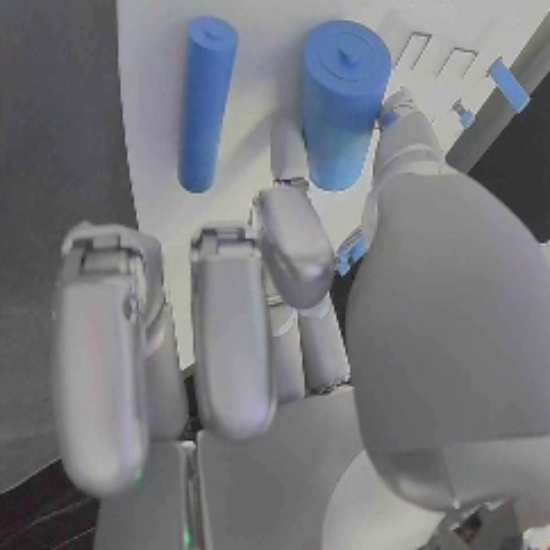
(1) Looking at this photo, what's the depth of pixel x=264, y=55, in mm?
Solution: 97
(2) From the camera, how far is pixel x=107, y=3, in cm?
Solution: 6.2
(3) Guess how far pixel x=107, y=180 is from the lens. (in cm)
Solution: 10.6
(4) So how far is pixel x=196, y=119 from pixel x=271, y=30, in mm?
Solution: 35
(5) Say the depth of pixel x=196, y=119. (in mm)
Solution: 85
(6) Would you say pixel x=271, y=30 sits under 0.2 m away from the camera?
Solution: Yes
